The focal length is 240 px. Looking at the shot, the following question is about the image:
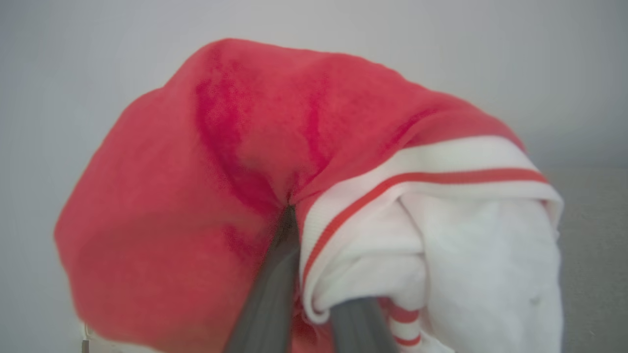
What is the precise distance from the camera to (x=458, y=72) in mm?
347

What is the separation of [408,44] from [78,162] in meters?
0.664

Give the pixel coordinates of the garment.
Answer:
(196, 171)

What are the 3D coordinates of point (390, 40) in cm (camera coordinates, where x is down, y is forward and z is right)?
(-17.3, 31.9, 10.4)

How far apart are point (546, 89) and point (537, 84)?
0.021 m

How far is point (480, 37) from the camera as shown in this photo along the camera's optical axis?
30.0 centimetres

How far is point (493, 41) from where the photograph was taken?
11.91 inches

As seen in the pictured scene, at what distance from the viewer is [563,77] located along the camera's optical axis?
33.0 cm

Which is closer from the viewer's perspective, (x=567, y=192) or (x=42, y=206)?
(x=567, y=192)

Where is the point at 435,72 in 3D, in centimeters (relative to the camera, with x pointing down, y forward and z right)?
(-14.3, 35.1, 18.2)

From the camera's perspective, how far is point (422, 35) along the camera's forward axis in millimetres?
308

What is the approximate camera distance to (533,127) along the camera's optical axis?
41.5 cm

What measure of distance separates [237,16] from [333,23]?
0.134 metres

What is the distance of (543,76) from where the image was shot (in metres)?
0.335

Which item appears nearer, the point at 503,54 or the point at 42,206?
the point at 503,54

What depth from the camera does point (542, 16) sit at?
26.8 centimetres

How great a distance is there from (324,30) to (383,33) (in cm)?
7.8

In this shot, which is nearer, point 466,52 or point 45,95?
point 466,52
